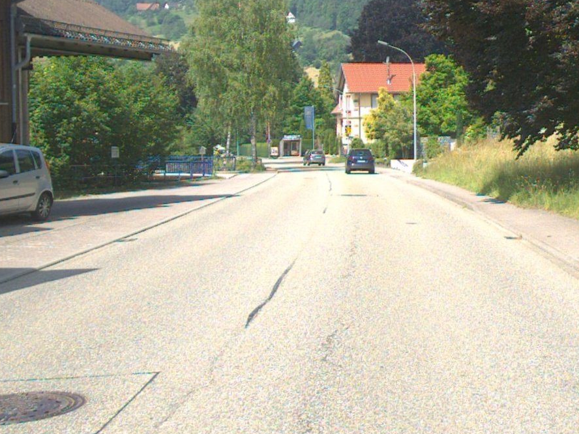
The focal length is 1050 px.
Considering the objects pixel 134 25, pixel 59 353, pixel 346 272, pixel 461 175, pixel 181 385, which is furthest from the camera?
pixel 461 175

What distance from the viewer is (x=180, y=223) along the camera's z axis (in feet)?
74.9

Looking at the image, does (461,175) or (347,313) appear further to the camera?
(461,175)

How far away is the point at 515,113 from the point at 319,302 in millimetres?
14682

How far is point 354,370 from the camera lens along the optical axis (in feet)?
23.9

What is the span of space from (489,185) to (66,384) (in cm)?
2526

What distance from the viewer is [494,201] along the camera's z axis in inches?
1063

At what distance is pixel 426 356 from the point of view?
7.71m

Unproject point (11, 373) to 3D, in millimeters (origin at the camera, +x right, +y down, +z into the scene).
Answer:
(-1887, 1015, 7635)

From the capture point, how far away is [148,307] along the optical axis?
10463 mm

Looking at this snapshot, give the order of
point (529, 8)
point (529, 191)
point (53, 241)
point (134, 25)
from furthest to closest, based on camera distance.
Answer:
point (134, 25) → point (529, 191) → point (529, 8) → point (53, 241)

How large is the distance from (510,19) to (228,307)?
14.6m

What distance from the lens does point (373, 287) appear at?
11444 millimetres

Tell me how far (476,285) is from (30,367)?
535 centimetres

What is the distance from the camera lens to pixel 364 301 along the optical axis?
408 inches

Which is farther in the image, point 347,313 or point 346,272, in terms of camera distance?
point 346,272

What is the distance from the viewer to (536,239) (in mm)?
17023

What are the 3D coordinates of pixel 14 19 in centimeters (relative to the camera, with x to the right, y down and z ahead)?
(-653, -453, 2598)

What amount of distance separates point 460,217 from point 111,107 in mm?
27698

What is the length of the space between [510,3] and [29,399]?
1720cm

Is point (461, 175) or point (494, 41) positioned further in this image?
point (461, 175)

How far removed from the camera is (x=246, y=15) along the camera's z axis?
74881 millimetres

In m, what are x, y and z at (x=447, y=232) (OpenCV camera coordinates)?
(2.82, 0.27, 18.71)
